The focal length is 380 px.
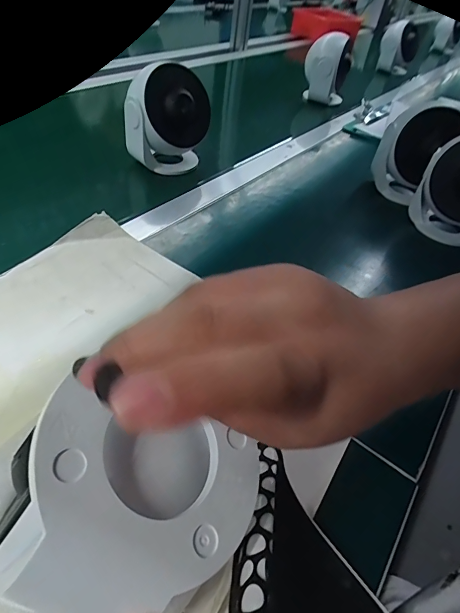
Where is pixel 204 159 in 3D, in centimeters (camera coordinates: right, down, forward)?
(-9.4, -54.0, 141.4)

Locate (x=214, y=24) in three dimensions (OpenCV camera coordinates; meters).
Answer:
(-0.065, -1.187, 1.616)

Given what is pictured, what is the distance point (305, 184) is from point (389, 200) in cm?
13.3

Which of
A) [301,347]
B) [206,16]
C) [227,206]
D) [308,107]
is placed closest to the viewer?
[301,347]

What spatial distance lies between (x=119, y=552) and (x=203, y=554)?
0.031m

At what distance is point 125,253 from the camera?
0.415m

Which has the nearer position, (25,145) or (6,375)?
(6,375)

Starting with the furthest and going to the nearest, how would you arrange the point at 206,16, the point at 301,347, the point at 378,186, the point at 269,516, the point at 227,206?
the point at 206,16, the point at 378,186, the point at 227,206, the point at 269,516, the point at 301,347

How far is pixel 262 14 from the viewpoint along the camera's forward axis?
1920mm

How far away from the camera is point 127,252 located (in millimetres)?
415

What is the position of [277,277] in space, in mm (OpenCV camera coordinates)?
(18, -11, 143)

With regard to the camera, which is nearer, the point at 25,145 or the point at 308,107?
the point at 25,145

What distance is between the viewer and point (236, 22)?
3.709 feet

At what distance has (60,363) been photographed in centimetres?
31.5

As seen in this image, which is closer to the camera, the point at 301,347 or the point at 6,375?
the point at 301,347

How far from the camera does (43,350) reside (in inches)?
12.70

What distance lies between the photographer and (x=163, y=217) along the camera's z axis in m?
0.656

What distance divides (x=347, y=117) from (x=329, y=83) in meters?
0.089

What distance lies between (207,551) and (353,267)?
1.254ft

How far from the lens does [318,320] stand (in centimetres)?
12.9

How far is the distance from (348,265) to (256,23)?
2.048m

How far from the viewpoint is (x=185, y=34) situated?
166.2 centimetres

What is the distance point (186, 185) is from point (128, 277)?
277 millimetres
